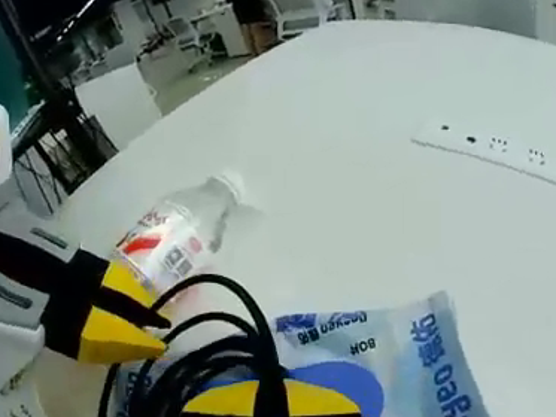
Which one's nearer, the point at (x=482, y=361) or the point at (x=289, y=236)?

the point at (x=482, y=361)

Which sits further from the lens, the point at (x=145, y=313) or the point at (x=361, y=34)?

the point at (x=361, y=34)

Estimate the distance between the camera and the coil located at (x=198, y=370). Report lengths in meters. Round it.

approx. 0.16 m

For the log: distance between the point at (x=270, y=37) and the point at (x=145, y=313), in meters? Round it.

approx. 3.59 m

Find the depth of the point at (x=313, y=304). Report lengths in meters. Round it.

approx. 0.19 m

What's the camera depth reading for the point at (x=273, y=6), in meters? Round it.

approx. 2.40 m

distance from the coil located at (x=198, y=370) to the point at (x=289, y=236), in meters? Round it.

approx. 0.12 m

